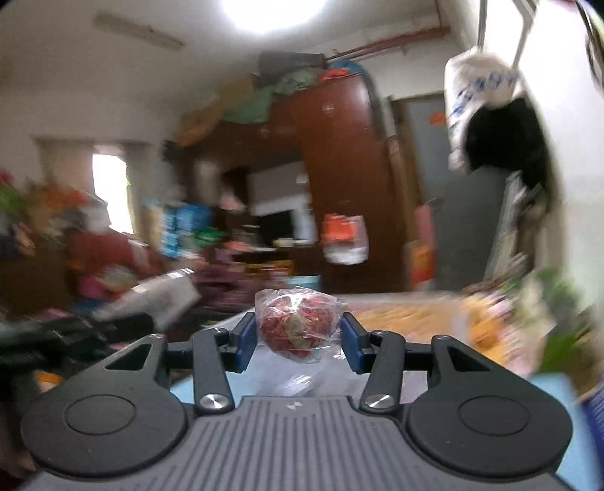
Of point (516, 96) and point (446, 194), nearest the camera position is point (516, 96).
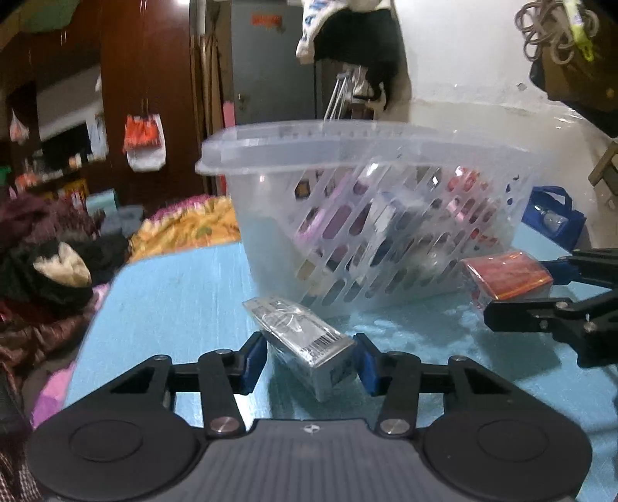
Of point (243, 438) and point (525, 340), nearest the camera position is point (243, 438).
